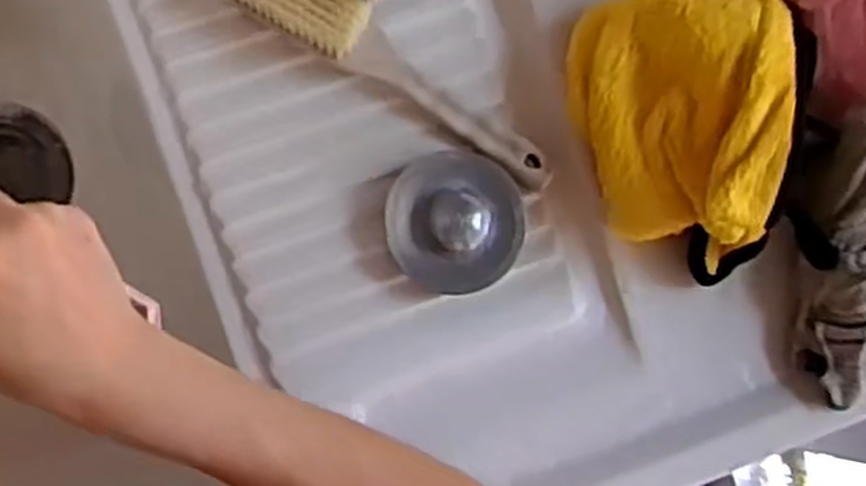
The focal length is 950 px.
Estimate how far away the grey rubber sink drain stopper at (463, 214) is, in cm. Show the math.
Opposite edges: (454, 150), (454, 295)
Physical size ≈ 8.7 cm
Size in the image = 295 - 150 = 145 px
Distance = focal length · physical size / size in the image = 950 · 8.7 / 145 = 57.0 cm
